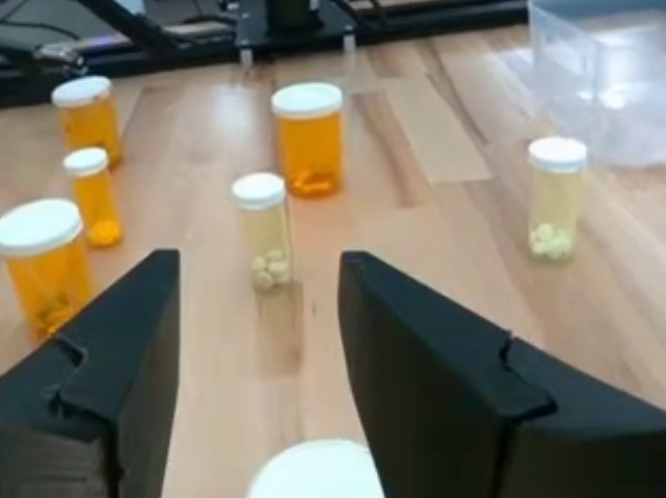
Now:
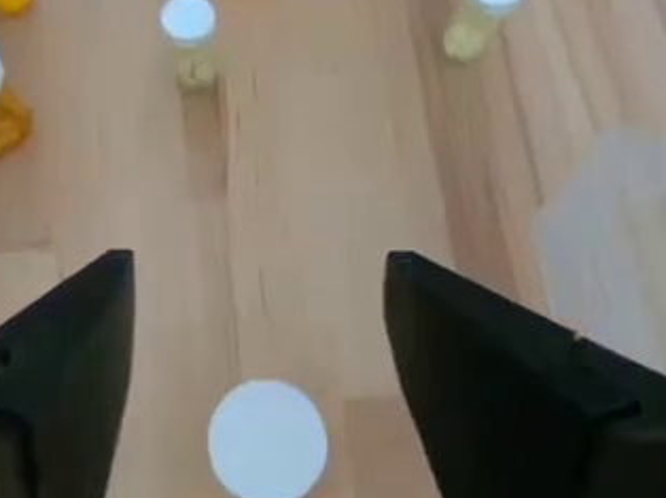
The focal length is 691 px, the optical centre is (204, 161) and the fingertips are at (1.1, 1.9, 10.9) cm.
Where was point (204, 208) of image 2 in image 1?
[275, 384]
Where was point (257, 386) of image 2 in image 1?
[309, 446]
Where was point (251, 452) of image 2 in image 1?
out of view
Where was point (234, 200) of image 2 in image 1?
[307, 373]
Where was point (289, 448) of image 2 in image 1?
out of view
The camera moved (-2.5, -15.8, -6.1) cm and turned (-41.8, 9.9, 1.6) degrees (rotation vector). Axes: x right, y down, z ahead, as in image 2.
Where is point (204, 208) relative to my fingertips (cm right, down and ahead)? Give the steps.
Match in image 1: (275, 384)
Lens distortion: small
With the camera's turn undone = (275, 384) rotated by (41.8, -9.9, -1.6) degrees = (149, -147)
Shift in y = -147 - 208 = -355 px
Pixels from centre = -147 - 161 = -308 px
Depth = (focal length × move down - pixels from centre × move ahead) / shift = (691 × (-15.8) - (-308) × (-6.1)) / (-355) = (-10917.8 - 1878.8) / (-355) = -12796.6 / (-355) = 36.0 cm
Right of the camera = (x - centre x) × depth / focal length = (204 - 204) × 36.0 / 691 = 0.0 cm
Down from the camera = (y - centre y) × depth / focal length = (208 - 161) × 36.0 / 691 = 2.4 cm
Offset = (right, down, depth) - fingertips = (0.0, 2.4, 36.0) - (1.1, 1.9, 10.9) = (-1.1, 0.5, 25.1) cm
Would the fingertips close on that exact spot? no
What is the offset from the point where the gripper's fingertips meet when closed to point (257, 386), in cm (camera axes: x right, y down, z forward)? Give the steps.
Match in image 1: (309, 446)
Lens distortion: small
With the camera's turn undone = (309, 446) rotated by (41.8, -9.9, -1.6) degrees = (183, -85)
Shift in y = -85 - 386 = -471 px
Pixels from centre = -85 - 161 = -246 px
Depth = (focal length × move down - pixels from centre × move ahead) / shift = (691 × (-15.8) - (-246) × (-6.1)) / (-471) = (-10917.8 - 1500.6) / (-471) = -12418.4 / (-471) = 26.4 cm
Right of the camera = (x - centre x) × depth / focal length = (257 - 204) × 26.4 / 691 = 2.0 cm
Down from the camera = (y - centre y) × depth / focal length = (386 - 161) × 26.4 / 691 = 8.6 cm
Offset = (right, down, depth) - fingertips = (2.0, 8.6, 26.4) - (1.1, 1.9, 10.9) = (0.9, 6.7, 15.5) cm
Would the fingertips close on that exact spot? no
